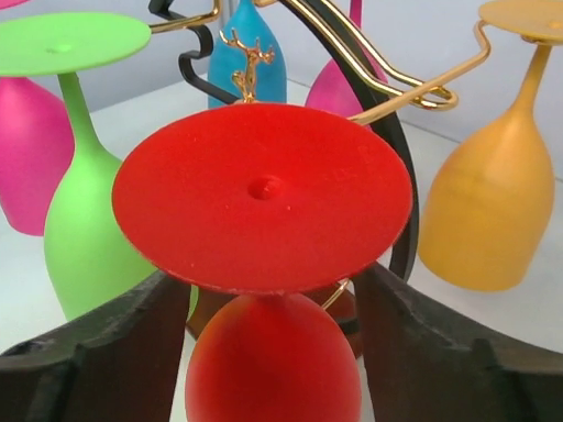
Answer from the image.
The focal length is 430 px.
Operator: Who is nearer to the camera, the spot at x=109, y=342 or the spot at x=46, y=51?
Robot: The spot at x=109, y=342.
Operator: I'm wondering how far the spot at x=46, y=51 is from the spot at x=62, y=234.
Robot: Approx. 9.0 cm.
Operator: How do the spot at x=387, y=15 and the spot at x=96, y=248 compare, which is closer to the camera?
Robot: The spot at x=96, y=248.
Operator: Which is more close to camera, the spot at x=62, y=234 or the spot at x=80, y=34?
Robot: The spot at x=80, y=34.
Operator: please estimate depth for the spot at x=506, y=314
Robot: Approx. 40.1 cm.
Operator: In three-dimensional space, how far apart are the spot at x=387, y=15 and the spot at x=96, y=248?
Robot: Approx. 61.8 cm.
